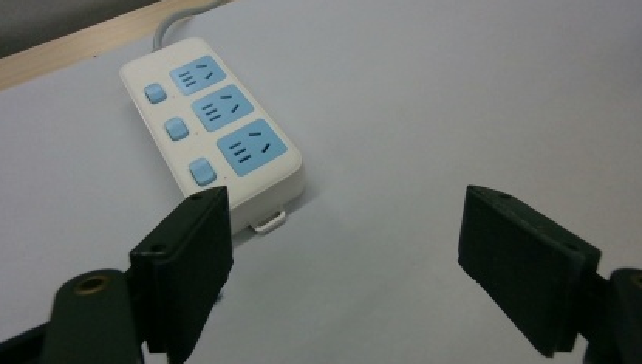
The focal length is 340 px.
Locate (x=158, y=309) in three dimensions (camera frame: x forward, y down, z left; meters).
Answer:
(0.068, 0.026, 0.033)

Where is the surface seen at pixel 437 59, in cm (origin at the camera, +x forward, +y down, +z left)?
(29.7, -10.8, -10.3)

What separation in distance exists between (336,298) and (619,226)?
179 millimetres

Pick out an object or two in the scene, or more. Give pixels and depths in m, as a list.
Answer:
- strip (212,129): 0.216 m

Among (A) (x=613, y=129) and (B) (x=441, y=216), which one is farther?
(A) (x=613, y=129)

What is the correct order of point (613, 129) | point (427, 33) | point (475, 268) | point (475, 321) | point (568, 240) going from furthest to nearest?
1. point (427, 33)
2. point (613, 129)
3. point (475, 321)
4. point (475, 268)
5. point (568, 240)

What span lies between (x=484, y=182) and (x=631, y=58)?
0.204 m

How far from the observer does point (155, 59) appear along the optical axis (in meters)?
0.260

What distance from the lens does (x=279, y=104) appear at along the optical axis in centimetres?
27.0

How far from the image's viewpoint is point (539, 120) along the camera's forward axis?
25.4 centimetres

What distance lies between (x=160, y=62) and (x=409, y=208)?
0.214 meters

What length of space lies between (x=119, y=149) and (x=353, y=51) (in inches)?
8.29

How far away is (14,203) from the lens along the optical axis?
226 millimetres

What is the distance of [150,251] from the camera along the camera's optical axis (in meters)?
0.068

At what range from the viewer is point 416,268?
0.635 ft

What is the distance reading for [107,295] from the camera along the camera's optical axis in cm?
6.2

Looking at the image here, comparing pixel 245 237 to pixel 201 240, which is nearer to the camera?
pixel 201 240

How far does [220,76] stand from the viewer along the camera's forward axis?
0.244m
